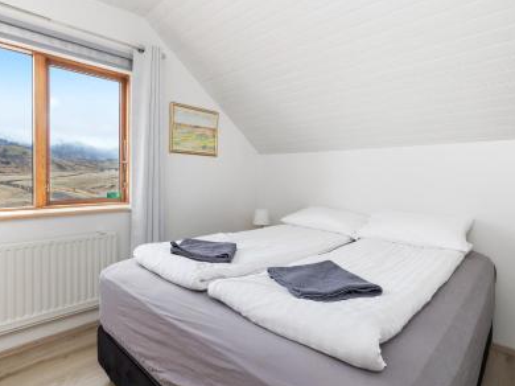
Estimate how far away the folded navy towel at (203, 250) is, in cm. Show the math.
Endpoints: (170, 247), (235, 254)
Real span ≈ 35.4 cm
Span in the image = √((235 - 170)² + (254 - 247)²) = 65 px
Focal length ≈ 310 px
Depth = focal length · real span / span in the image = 310 · 35.4 / 65 = 168.8 cm
